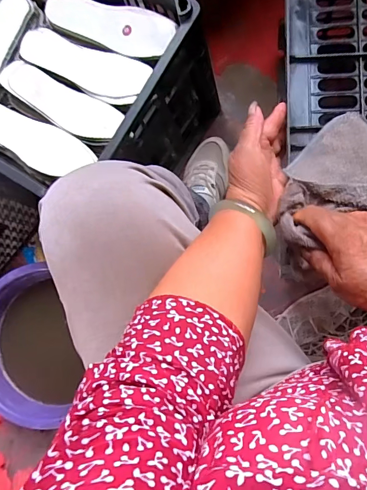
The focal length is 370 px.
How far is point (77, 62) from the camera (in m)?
0.557
